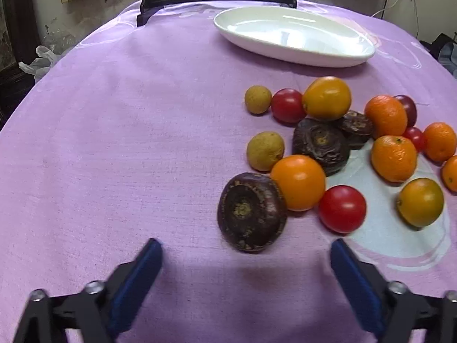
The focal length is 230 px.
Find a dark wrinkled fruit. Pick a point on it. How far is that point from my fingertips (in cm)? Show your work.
Where the fingertips would meet: at (245, 239), depth ≈ 13.1 cm
Dark wrinkled fruit: at (251, 206), depth ≈ 11.6 cm
Forward = object depth - fingertip depth = 11.6 - 13.1 = -1.5 cm
Right of the fingertips ≈ 0.3 cm
Down from the fingertips ≈ -2.2 cm
Straight-line distance = √(forward² + right² + down²) = √((-1.5)² + 0.3² + (-2.2)²) = 2.7 cm
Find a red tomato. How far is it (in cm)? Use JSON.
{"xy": [341, 206], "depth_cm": 12.4}
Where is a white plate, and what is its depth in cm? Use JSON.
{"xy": [284, 34], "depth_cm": 32.0}
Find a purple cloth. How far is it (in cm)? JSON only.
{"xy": [123, 150], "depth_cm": 16.8}
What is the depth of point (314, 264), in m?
0.126
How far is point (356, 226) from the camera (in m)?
0.124
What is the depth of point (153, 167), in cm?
16.1
